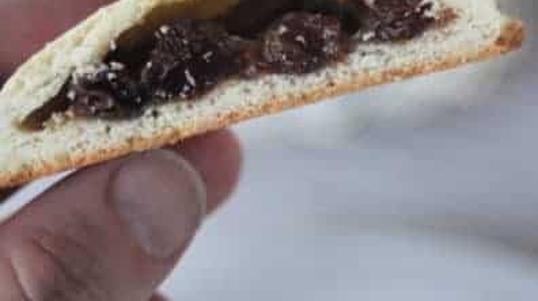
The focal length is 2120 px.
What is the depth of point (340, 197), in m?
0.419
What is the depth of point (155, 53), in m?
0.280
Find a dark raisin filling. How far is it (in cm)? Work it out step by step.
Location: (243, 48)
Opposite edges: (59, 96), (450, 10)
Span in pixels = √((450 - 59)² + (96 - 10)²) = 400 px
Real span ≈ 5.3 cm
Distance from the camera = focal length × real span / span in pixels = 2120 × 5.3 / 400 = 28.1 cm
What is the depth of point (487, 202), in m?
0.418
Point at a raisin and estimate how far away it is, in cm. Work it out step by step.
Location: (303, 42)
Opposite edges: (262, 50), (344, 35)
Span in pixels = √((344 - 262)² + (50 - 35)²) = 83 px
Real span ≈ 1.1 cm
Distance from the camera = focal length × real span / span in pixels = 2120 × 1.1 / 83 = 28.1 cm
